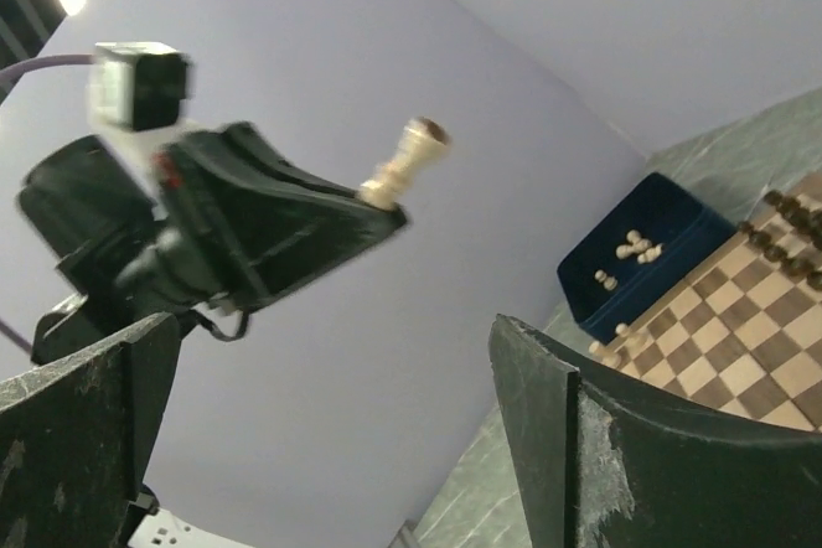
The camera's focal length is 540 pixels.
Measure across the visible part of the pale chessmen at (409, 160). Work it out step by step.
True size ≈ 5.0 cm
Edges: (375, 206), (437, 124)
Apparent size = √((437 − 375)² + (206 − 124)²) = 103 px
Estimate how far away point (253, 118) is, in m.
0.817
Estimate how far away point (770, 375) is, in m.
0.393
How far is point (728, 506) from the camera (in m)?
0.055
